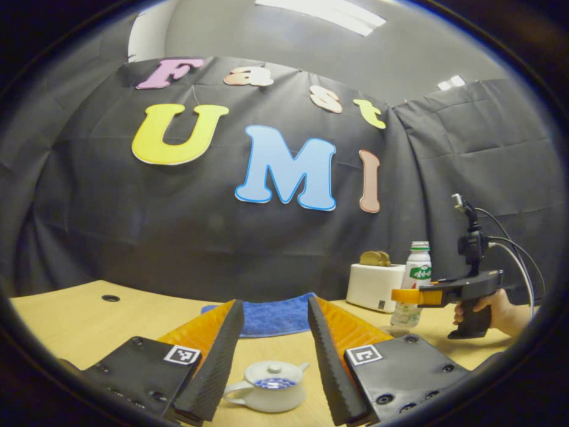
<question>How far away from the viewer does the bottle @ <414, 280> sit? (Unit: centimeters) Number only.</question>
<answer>28.8</answer>
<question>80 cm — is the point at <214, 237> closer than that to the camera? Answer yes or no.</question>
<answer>Yes</answer>
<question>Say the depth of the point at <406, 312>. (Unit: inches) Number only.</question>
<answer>10.8</answer>
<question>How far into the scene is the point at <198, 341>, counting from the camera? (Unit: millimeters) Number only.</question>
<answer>73</answer>
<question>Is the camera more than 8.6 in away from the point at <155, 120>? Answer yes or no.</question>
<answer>Yes</answer>
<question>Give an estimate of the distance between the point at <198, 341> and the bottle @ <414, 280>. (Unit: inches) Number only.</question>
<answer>14.4</answer>
